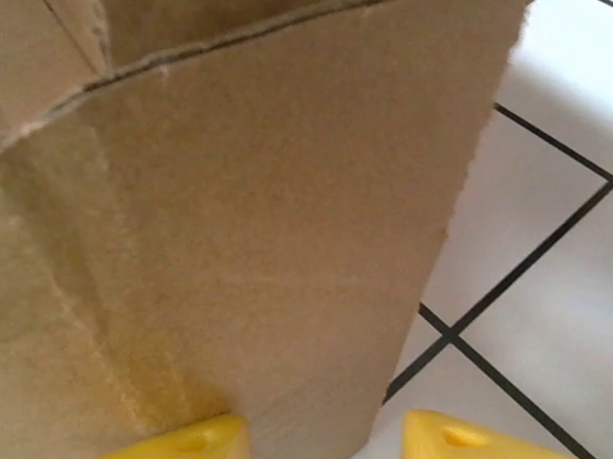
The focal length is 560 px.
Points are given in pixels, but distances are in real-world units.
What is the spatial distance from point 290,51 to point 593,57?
26.6cm

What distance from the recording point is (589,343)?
191mm

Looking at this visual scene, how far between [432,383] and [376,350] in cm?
7.7

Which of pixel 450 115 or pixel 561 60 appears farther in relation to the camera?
pixel 561 60

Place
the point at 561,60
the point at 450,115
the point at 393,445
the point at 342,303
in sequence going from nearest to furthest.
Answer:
the point at 450,115, the point at 342,303, the point at 393,445, the point at 561,60

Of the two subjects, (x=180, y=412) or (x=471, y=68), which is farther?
(x=180, y=412)

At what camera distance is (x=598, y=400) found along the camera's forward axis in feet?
0.593

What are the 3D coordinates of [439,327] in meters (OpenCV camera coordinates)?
(0.048, 0.035, 0.200)

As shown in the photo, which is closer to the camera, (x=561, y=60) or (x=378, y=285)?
(x=378, y=285)

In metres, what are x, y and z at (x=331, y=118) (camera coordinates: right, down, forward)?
(0.003, -0.012, 0.061)

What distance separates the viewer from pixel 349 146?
0.066m

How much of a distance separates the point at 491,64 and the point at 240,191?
3.5 cm

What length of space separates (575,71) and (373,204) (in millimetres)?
233

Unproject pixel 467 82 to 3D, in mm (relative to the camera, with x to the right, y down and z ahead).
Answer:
(20, -18, 69)

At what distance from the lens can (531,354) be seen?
7.53 inches

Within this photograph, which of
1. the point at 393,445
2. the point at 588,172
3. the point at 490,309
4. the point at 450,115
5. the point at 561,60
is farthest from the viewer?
the point at 561,60

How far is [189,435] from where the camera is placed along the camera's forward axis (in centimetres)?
8.2

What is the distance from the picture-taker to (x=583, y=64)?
267mm

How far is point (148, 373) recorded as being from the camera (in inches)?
3.01

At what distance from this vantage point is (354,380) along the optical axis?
0.127m

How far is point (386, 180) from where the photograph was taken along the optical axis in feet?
0.246

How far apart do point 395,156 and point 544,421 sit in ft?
0.473
